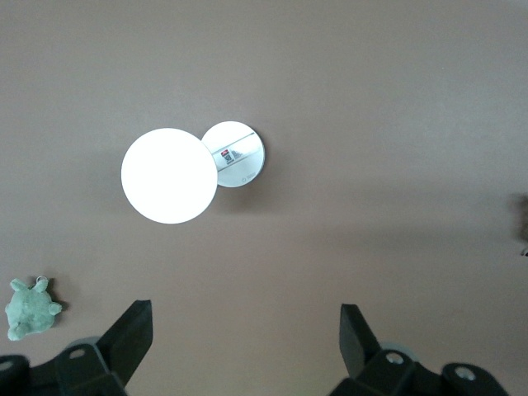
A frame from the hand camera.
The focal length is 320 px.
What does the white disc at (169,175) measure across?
Looks like 11.5 cm.
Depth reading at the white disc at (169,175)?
The depth is 39.4 cm.
